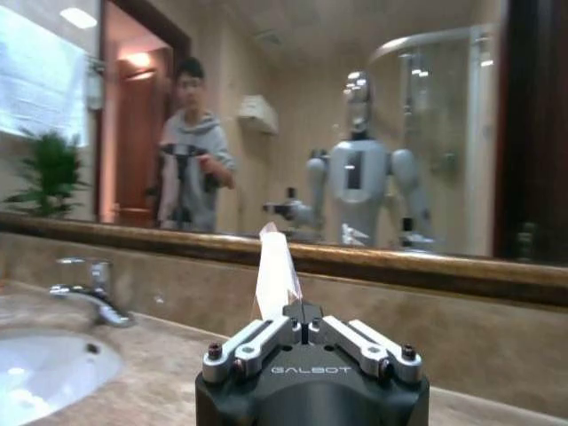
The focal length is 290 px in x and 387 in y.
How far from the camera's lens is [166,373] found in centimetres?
52.0

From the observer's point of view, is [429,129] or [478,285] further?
[429,129]

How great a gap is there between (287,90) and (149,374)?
3083mm

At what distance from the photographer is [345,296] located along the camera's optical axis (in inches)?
22.19

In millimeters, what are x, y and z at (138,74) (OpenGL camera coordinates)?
(-1298, 957, -2555)

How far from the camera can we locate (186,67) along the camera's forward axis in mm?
1824

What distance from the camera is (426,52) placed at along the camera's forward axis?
215.6 centimetres

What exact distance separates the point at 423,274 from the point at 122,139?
2761mm

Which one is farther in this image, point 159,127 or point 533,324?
point 159,127

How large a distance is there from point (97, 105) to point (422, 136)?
2294mm

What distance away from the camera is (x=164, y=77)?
7.978 ft

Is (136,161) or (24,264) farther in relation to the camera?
(136,161)

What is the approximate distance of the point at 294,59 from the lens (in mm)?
3146

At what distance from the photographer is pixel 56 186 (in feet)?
4.008

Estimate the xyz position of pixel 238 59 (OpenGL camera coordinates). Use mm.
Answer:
(-432, 1101, -2652)

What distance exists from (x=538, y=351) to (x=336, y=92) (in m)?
2.888

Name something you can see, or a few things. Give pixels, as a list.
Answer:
- bar (276, 267)

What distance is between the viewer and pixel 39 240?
940mm
